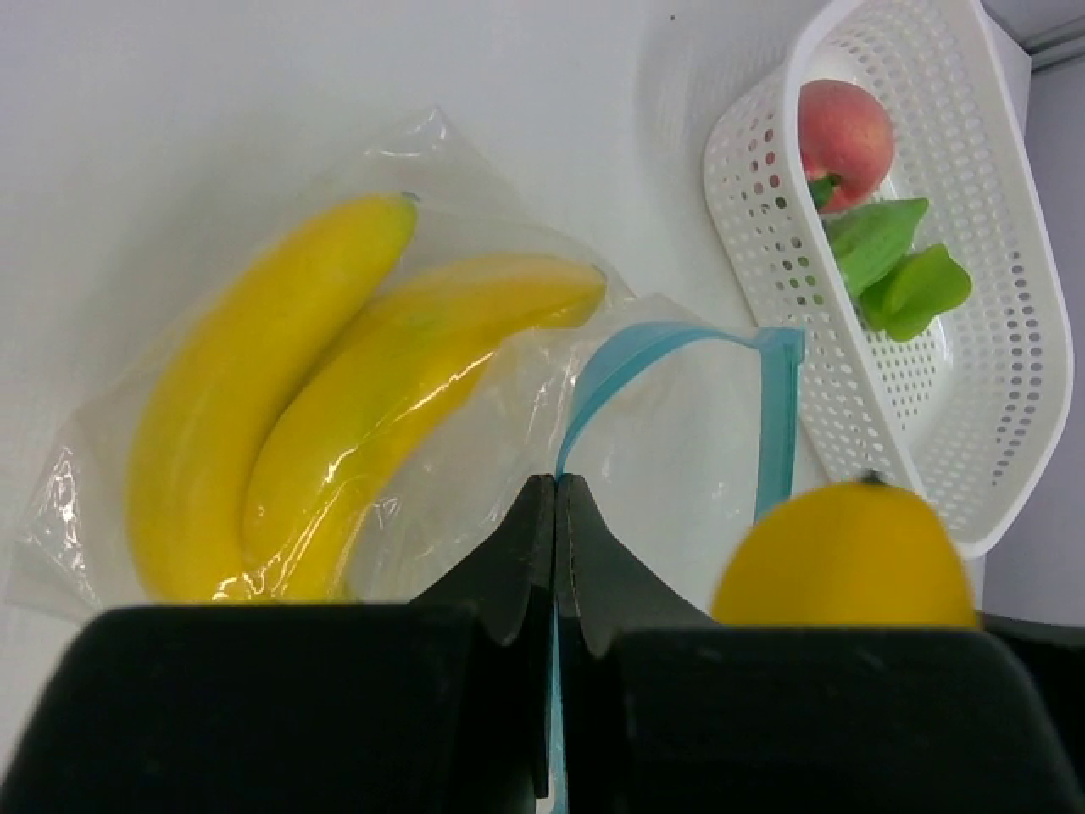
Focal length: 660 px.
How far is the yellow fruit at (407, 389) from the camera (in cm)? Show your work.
True size: about 14.3 cm
Endpoints: (251, 565), (526, 256)
Apparent size = sqrt((526 - 251)^2 + (565 - 256)^2) = 414 px
Depth = focal length * true size / apparent size = 660 * 14.3 / 414 = 22.8 cm
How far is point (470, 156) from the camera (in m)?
0.32
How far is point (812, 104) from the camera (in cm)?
38.2
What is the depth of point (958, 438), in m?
0.53
